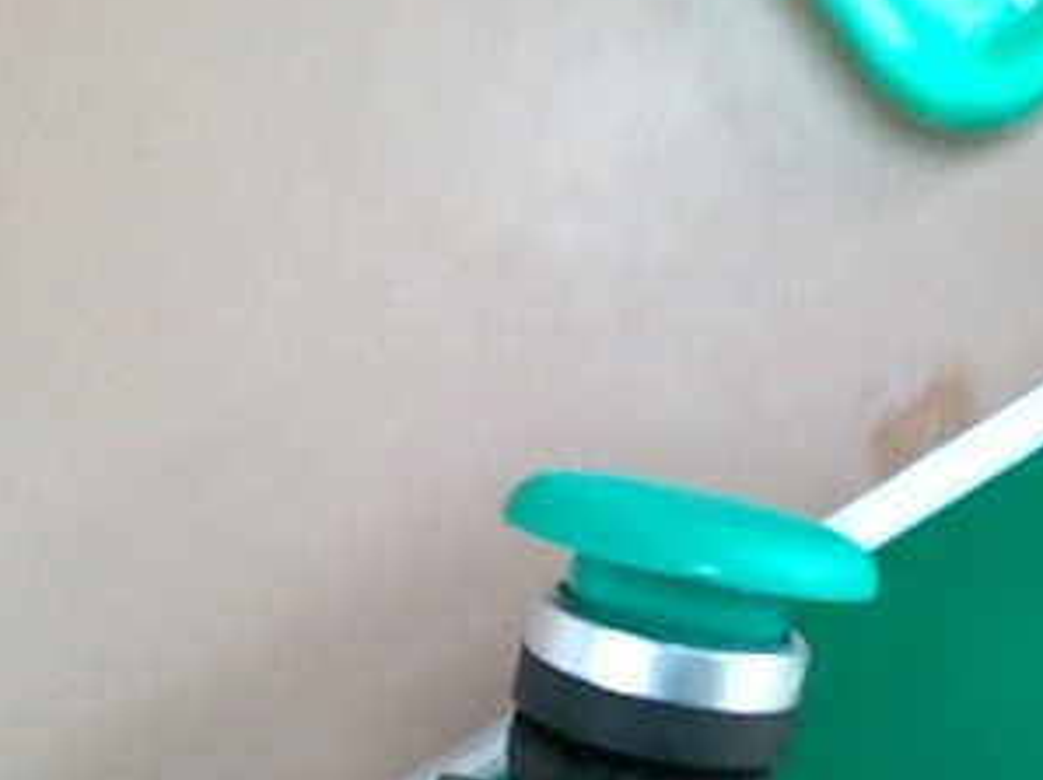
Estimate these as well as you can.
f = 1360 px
(1) With the gripper opened to 32 mm, will the green-capped button near x=677, y=564 fit between the fingers? (Y/N)
Solution: Y
(2) What is the length of the green-capped button near x=677, y=564 at its widest or tallest, whichever is longer, in millimetres?
Solution: About 35 mm
